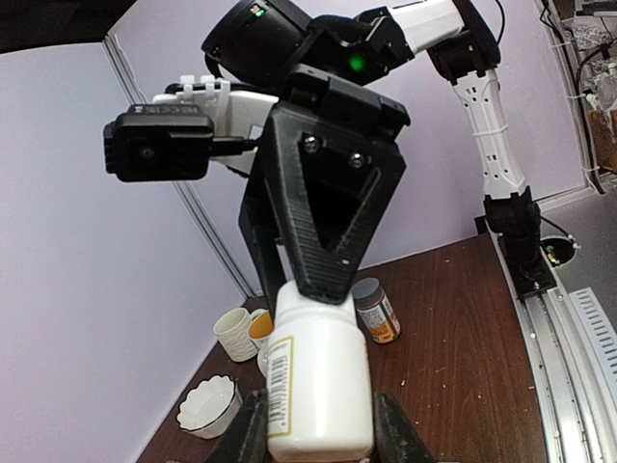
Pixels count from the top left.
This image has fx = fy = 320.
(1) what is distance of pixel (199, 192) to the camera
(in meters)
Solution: 0.919 meters.
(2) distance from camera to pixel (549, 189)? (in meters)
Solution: About 0.620 meters from the camera.
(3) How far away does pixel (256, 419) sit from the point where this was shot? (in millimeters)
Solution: The depth is 75 millimeters.
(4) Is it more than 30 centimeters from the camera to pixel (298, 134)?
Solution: No.
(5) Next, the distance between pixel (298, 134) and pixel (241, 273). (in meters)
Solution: It comes to 0.924 meters.
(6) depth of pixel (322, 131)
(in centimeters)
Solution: About 13.2 centimeters from the camera.
